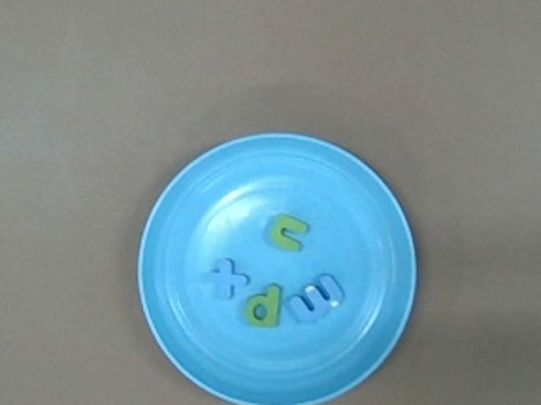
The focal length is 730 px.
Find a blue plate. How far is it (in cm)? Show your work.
Location: (276, 247)
Edge pixels: (140, 271), (415, 271)
Span in pixels = 415 - 140 = 275 px
Physical span: about 19.9 cm
Distance = focal length * physical span / span in pixels = 730 * 19.9 / 275 = 52.8 cm
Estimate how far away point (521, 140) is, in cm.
55.2
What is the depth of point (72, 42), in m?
0.550
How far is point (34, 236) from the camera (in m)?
0.552
